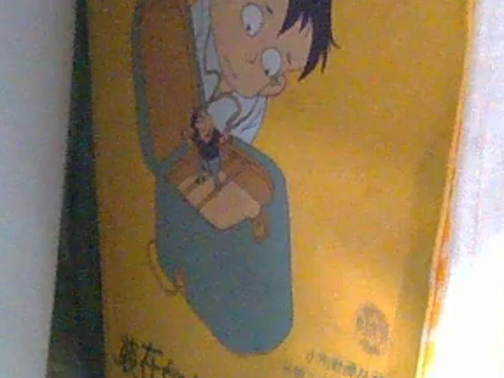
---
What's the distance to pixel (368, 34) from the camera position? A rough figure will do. Around 115mm
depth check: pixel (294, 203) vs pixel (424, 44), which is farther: Pixel (294, 203)
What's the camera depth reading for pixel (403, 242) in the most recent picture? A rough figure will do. Around 113mm
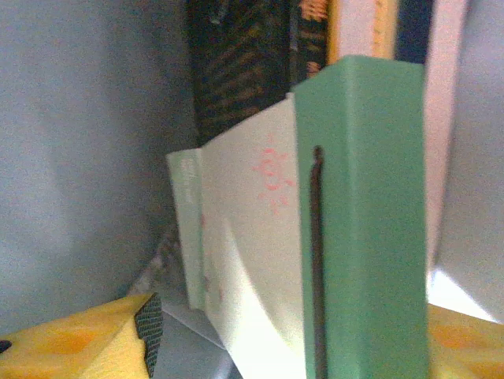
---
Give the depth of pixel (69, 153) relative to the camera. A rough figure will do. Around 149mm
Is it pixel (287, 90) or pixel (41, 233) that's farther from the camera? Pixel (41, 233)
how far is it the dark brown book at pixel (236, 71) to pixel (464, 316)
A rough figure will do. Around 125mm
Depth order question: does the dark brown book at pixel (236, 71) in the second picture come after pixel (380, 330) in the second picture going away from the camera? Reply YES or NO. YES
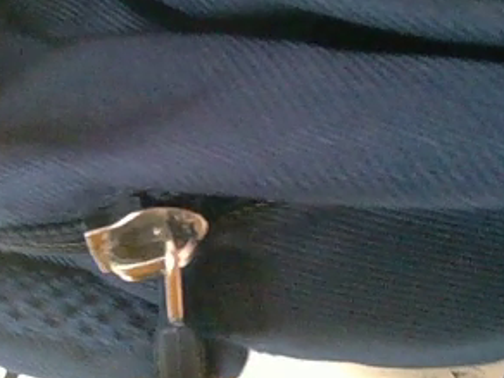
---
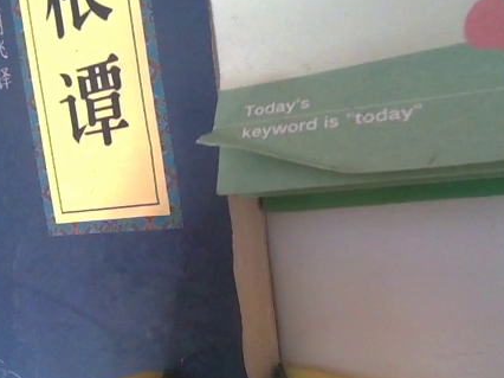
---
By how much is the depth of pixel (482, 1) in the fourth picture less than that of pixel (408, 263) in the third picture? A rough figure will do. 40mm
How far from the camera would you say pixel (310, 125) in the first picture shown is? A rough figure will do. Around 126mm
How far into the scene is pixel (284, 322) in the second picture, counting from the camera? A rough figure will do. Around 93mm
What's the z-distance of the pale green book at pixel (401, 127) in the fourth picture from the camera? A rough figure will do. Around 72mm
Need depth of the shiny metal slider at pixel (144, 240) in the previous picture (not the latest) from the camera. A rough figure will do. Around 98mm
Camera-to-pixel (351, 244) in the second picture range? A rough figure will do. Around 53mm
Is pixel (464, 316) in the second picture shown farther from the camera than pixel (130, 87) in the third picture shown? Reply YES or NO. NO
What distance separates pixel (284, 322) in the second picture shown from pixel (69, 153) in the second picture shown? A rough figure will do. Around 127mm
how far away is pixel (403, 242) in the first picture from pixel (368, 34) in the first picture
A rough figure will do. Around 34mm
